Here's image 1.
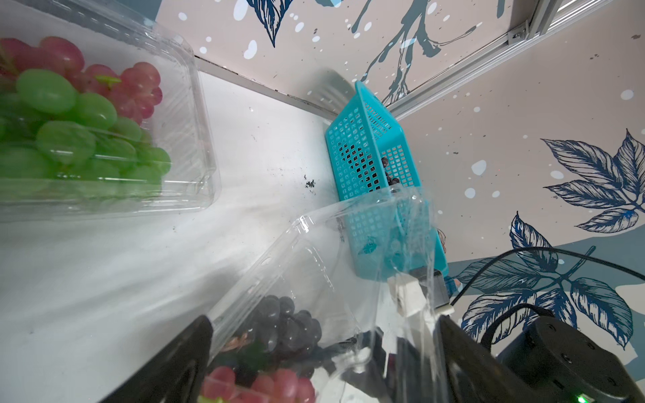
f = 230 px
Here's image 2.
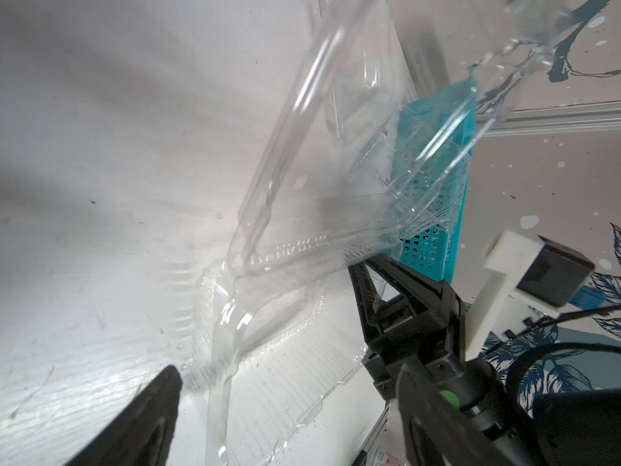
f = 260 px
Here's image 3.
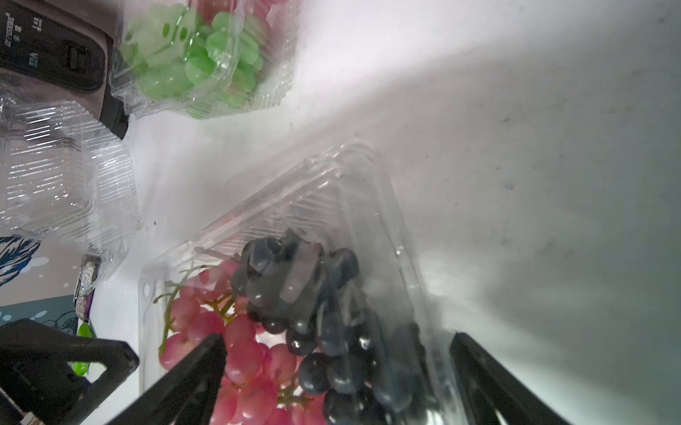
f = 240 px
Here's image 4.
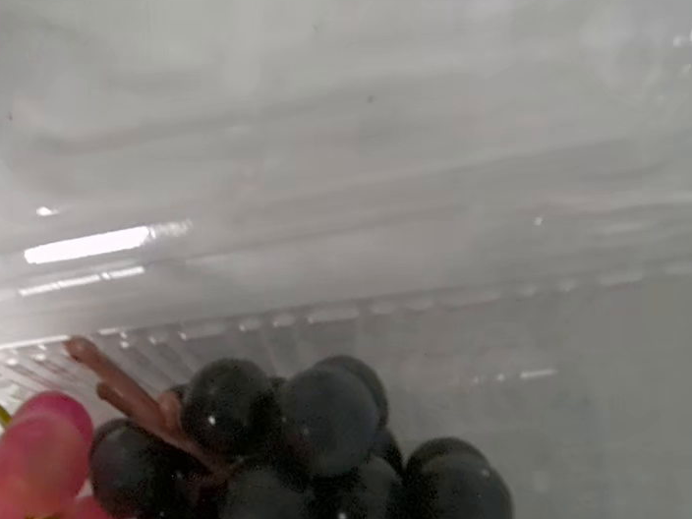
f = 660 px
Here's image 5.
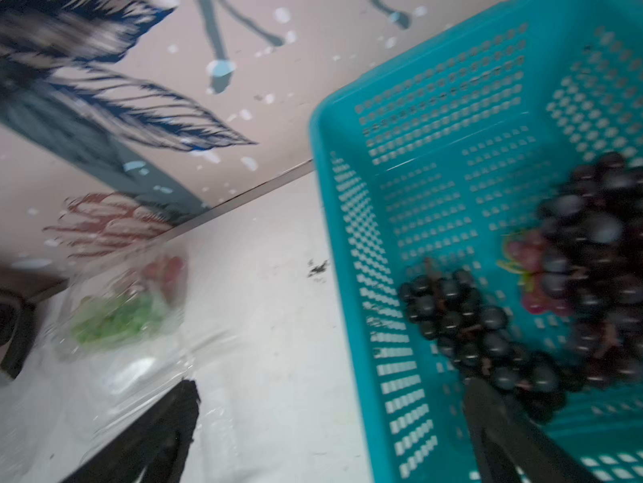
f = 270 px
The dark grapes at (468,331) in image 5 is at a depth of 22.1cm.
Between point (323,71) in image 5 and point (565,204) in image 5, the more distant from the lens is point (323,71) in image 5.
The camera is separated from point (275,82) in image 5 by 33.3cm.
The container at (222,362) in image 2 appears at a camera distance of 19.3cm.
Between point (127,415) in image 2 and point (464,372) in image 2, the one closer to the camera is point (127,415) in image 2.
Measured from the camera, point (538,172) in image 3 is 10.3cm away.
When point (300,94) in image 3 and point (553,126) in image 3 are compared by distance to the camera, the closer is point (553,126) in image 3.
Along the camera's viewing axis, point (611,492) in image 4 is 16.2cm out.
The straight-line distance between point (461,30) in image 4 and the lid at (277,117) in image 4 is 5.0cm.
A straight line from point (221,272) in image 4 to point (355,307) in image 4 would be 3.5cm long.
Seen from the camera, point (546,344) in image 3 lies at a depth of 10.0cm.
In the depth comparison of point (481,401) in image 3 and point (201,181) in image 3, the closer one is point (481,401) in image 3.
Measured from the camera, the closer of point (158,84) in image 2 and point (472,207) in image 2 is point (158,84) in image 2.
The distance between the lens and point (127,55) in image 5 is 28.6cm.
